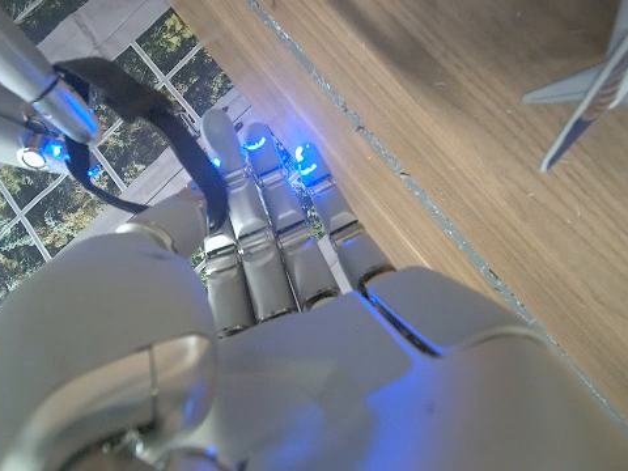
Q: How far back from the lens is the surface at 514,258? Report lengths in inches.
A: 9.8 in
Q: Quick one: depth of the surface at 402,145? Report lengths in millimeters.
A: 267 mm
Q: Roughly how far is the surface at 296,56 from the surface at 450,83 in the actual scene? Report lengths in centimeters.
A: 18.1 cm
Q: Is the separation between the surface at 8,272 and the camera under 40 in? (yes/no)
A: yes
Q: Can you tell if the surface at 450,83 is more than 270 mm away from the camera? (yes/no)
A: no
